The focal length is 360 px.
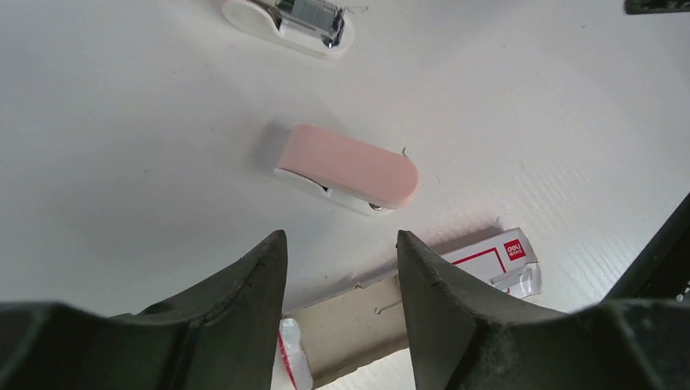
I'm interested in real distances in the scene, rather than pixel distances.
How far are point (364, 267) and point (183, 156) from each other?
0.108 metres

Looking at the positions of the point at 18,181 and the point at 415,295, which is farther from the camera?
the point at 18,181

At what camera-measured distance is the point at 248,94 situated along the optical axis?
188mm

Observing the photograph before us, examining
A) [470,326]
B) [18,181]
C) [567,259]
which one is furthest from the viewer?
[567,259]

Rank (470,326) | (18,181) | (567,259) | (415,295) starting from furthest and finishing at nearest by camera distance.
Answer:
1. (567,259)
2. (18,181)
3. (415,295)
4. (470,326)

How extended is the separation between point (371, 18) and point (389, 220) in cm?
11.6

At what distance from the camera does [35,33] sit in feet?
0.553

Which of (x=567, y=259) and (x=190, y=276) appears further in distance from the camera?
(x=567, y=259)

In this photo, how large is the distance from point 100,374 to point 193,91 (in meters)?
0.166

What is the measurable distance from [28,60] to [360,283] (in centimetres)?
19.1

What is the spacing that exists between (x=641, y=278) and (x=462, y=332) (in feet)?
0.809

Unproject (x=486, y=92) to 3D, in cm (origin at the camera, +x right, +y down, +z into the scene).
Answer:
(8.6, -6.2, 22.0)

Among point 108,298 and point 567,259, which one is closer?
point 108,298

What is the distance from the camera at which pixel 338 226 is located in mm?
193

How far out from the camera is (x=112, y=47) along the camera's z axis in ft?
0.575

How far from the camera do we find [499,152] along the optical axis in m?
0.219

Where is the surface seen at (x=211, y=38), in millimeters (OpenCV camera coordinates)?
(-69, -81, 186)

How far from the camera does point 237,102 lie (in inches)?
7.34

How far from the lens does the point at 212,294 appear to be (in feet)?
0.275

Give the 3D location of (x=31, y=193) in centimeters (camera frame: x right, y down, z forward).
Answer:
(-14.2, -0.1, 16.3)

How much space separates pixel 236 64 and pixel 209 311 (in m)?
0.151

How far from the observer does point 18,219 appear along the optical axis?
16.1 cm

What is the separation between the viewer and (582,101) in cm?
23.6
